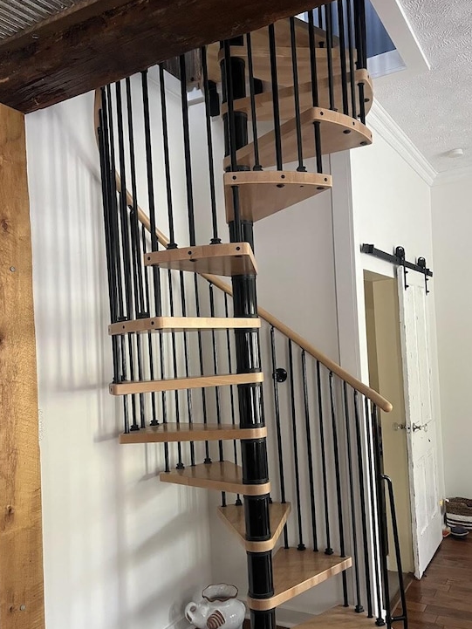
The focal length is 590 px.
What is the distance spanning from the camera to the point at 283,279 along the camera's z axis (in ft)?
10.7

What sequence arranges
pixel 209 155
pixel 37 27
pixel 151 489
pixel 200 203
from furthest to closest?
pixel 200 203 > pixel 151 489 > pixel 209 155 > pixel 37 27

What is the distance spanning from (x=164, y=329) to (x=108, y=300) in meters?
0.82

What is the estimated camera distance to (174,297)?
10.7ft

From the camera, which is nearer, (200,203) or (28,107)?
(28,107)

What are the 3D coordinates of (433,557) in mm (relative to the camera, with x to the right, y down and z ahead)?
(1364, 1678, 4005)

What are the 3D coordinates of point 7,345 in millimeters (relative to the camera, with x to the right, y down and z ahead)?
(-809, 112, 2088)

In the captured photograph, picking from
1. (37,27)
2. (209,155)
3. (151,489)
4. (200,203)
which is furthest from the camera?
(200,203)

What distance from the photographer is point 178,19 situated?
1.71 m

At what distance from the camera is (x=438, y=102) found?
136 inches

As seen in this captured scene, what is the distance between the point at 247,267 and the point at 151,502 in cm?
138

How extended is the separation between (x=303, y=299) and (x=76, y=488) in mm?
1513

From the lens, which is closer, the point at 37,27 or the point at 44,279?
the point at 37,27

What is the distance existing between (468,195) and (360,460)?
2.89 meters

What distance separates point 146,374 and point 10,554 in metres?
1.15

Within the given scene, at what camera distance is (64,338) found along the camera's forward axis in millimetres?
2497

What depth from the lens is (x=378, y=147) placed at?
363 cm

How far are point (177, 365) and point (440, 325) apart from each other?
8.71ft

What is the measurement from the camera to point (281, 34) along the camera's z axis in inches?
101

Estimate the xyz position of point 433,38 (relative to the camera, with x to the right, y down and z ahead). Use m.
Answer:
(0.91, -1.27, 2.72)

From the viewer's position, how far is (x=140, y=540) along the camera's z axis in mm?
2830

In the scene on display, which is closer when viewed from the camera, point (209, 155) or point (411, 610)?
point (209, 155)

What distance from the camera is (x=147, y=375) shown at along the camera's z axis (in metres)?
3.00
